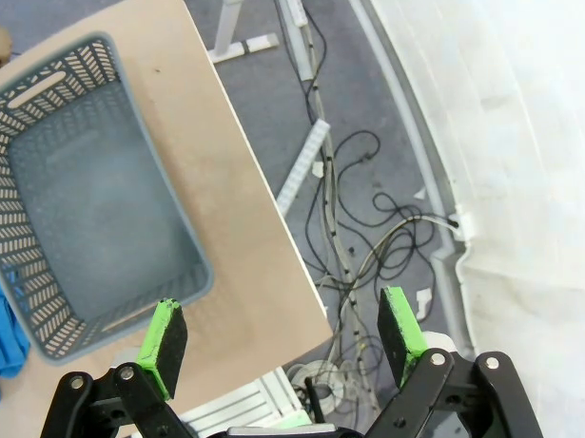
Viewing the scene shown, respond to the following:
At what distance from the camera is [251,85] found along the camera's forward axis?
4.395ft

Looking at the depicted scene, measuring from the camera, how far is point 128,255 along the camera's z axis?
16.16 inches

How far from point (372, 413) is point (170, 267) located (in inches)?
59.04

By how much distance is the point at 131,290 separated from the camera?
41.2 centimetres

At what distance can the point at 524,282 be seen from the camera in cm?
120.0

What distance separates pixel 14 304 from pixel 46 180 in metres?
0.183

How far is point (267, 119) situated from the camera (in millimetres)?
1364

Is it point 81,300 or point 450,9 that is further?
point 450,9

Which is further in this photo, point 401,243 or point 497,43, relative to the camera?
point 401,243

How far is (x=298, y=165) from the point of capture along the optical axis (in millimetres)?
1376

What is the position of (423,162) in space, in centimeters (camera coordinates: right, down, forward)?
(63.3, -27.3, 157.3)

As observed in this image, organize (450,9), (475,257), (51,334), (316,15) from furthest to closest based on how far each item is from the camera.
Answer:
1. (475,257)
2. (316,15)
3. (450,9)
4. (51,334)

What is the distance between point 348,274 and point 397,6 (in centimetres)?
121.8

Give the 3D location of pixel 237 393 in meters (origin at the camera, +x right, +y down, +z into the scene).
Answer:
(-0.107, 0.339, 0.606)

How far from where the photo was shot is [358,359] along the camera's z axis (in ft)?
4.806

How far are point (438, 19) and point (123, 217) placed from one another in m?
1.320

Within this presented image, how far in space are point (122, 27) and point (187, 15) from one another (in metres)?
0.097

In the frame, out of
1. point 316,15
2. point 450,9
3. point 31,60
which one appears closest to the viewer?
point 31,60

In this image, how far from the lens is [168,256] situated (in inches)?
16.67

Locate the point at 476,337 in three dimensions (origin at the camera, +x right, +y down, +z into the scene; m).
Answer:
(1.037, 0.664, 1.676)

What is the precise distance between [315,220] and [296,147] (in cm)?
31.4

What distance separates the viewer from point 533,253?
1.178 metres

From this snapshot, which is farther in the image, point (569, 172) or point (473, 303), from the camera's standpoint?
point (473, 303)
